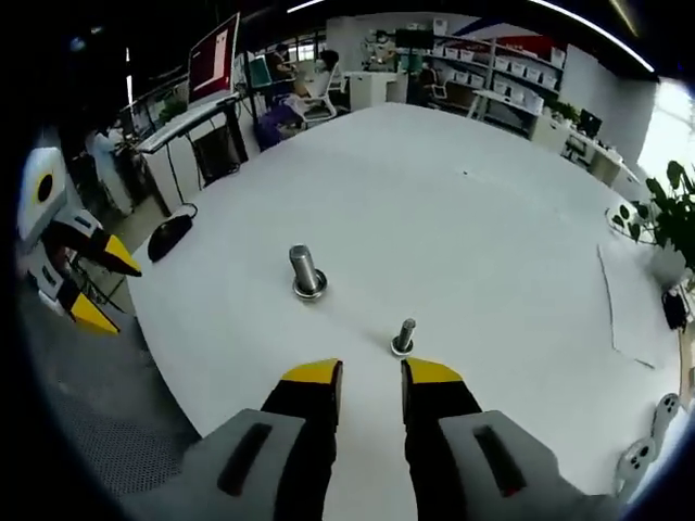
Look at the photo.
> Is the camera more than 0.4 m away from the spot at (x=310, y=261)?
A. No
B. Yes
A.
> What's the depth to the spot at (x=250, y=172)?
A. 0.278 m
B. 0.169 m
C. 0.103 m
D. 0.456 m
D.
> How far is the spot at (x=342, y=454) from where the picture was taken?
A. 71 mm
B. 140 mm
B.
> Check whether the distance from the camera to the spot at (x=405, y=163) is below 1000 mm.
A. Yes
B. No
A.
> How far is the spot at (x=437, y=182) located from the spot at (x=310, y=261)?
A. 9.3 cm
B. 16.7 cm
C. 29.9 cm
C.
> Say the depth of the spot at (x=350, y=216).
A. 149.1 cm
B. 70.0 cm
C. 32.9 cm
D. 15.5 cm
C.
